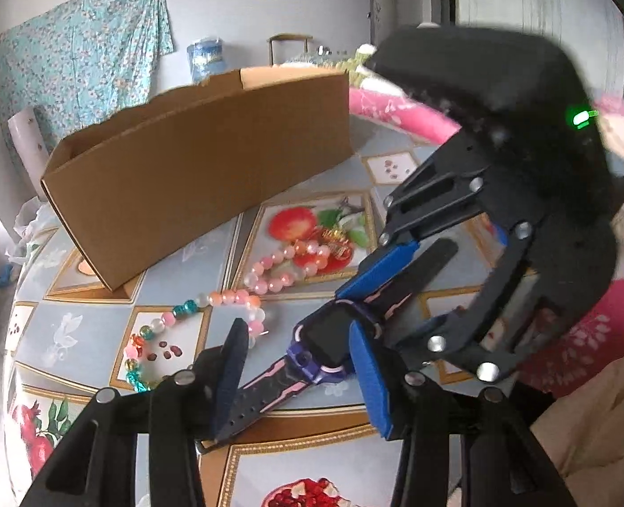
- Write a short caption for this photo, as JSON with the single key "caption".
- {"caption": "Robot grippers at work over a fruit-patterned tabletop"}
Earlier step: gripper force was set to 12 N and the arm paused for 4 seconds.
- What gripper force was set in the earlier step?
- 12 N
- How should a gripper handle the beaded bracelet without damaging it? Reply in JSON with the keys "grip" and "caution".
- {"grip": "pinch a few beads gently and lift slowly", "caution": "avoid pulling or stretching it, as the string could snap"}
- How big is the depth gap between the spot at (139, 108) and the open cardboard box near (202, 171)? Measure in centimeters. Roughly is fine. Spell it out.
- six centimetres
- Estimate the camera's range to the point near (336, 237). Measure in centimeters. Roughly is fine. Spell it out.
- twenty-two centimetres
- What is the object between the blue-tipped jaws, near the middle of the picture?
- It is a dark wristwatch with a purple-trimmed case and pink lines on its strap.
